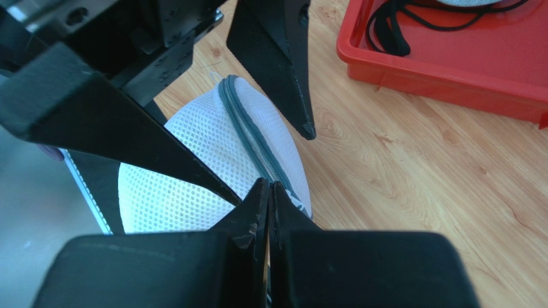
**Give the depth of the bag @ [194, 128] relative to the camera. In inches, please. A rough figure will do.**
8 inches.

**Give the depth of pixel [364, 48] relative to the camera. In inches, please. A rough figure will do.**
14 inches.

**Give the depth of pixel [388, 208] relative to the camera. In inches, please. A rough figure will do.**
13 inches.

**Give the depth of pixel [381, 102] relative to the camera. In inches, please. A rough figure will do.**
14 inches.

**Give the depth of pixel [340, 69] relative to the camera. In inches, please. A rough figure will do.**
14 inches.

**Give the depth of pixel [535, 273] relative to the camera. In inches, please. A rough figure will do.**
11 inches.

